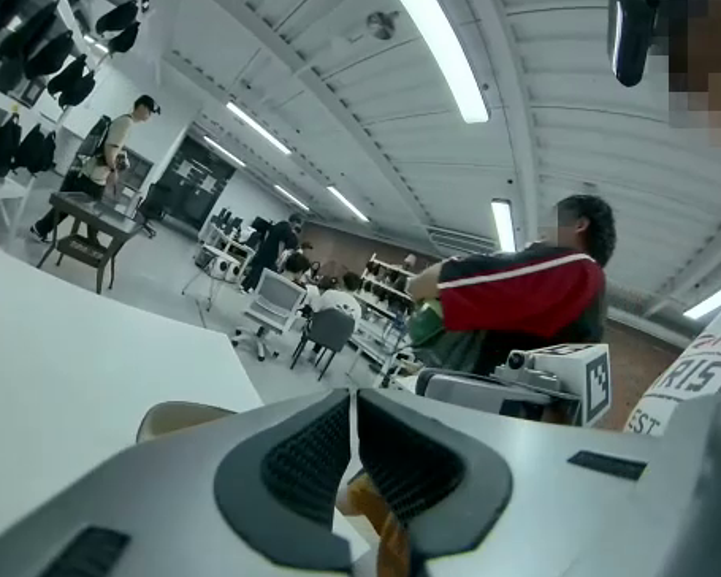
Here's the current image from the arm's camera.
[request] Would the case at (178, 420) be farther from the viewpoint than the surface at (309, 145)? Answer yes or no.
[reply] No
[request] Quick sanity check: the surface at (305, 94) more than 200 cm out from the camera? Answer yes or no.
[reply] Yes
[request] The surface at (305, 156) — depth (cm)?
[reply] ~413.5 cm
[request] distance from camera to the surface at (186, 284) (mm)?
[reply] ~2736 mm
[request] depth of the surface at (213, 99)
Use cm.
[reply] ~289.2 cm
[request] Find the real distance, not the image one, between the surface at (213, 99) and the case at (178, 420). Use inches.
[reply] ~188.6 in
